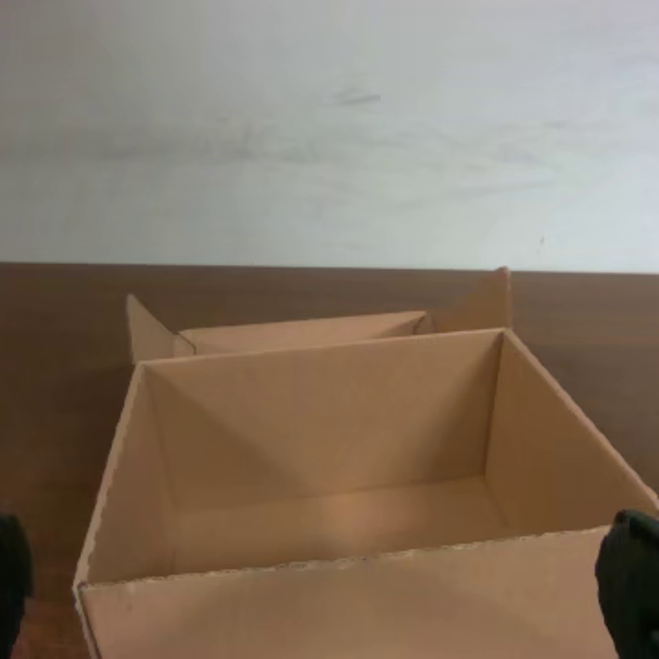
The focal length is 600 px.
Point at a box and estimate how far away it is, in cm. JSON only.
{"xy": [365, 493], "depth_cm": 34.5}
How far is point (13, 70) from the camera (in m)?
0.599
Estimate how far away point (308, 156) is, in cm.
59.9
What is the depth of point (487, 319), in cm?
34.6
